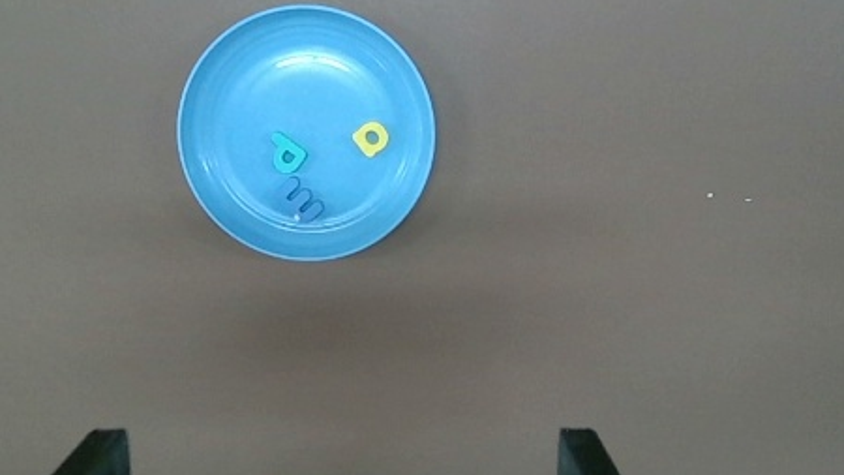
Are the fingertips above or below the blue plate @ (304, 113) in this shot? below
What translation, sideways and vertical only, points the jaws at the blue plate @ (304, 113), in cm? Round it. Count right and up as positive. (-6, 7)
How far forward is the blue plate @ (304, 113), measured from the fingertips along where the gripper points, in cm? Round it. 41
